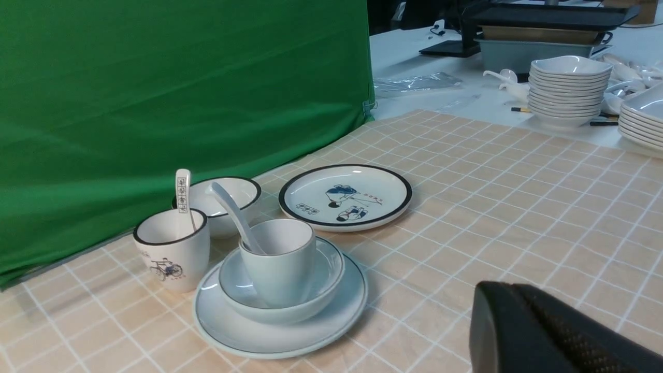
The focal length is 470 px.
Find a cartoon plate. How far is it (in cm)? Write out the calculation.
Position in the image: (346, 197)
Edge pixels: (278, 198), (411, 198)
Apparent span = 411 - 278 = 133 px
Physical span: about 18.5 cm
Distance from the camera = focal length * physical span / apparent span = 470 * 18.5 / 133 = 65.4 cm
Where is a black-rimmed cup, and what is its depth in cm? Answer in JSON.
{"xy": [176, 253], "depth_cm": 47.9}
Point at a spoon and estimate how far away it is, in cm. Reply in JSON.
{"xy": [215, 190], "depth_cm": 42.9}
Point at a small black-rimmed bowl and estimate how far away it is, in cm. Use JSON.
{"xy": [242, 188], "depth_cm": 63.7}
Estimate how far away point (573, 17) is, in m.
1.163
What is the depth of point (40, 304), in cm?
51.7
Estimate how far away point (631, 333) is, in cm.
43.2
